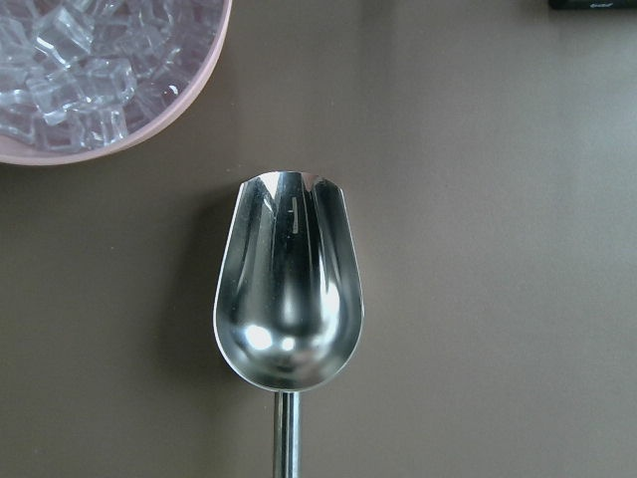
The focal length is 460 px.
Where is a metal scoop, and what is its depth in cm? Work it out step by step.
Pixel: (289, 301)
Endpoints: (214, 325), (361, 325)
Size in the image = 361 − 214 = 147 px
Real size ≈ 9.7 cm
Distance from the camera = focal length × real size ÷ size in the image = 460 × 9.7 ÷ 147 = 30.4 cm
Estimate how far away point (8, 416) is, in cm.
33.6
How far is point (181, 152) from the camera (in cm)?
33.3
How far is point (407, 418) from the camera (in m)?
0.355
